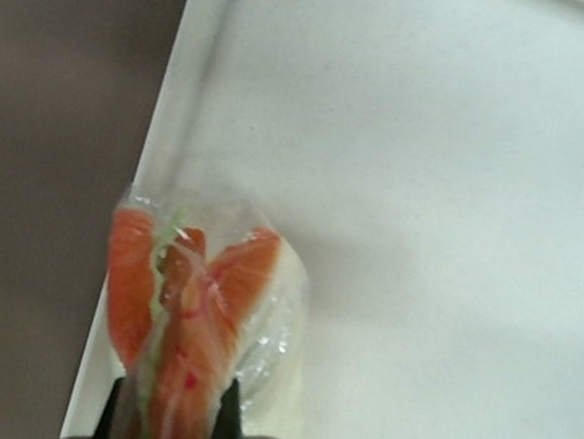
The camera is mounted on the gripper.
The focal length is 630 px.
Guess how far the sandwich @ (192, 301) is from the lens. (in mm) ~155 millimeters.
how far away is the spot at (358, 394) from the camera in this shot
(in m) ~0.251 meters.
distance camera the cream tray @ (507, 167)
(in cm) ~21.0 centimeters.
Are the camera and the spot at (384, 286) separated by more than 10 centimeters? Yes.
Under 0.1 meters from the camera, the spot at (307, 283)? No.
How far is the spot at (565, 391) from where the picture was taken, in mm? ~241 millimeters.
